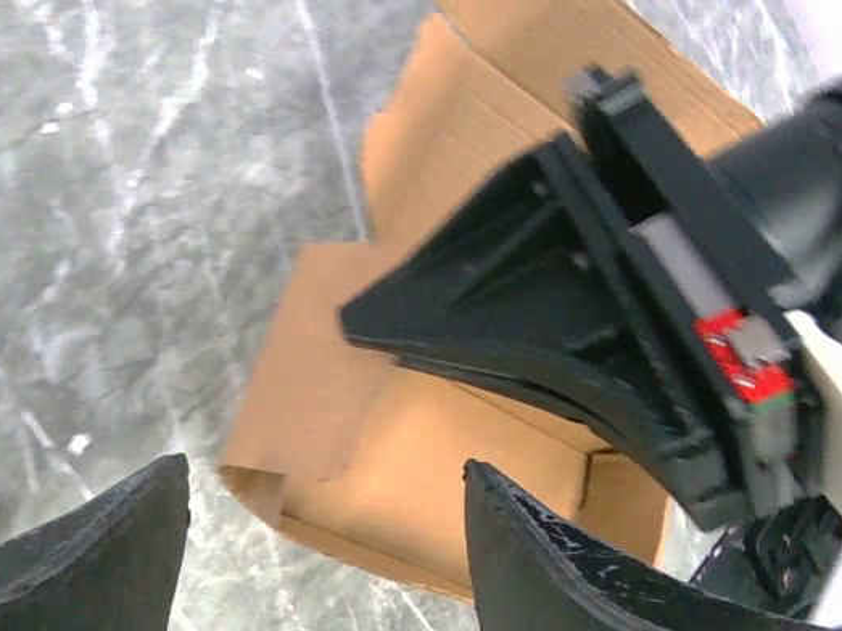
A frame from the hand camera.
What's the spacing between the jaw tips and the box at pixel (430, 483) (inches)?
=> 6.8 in.
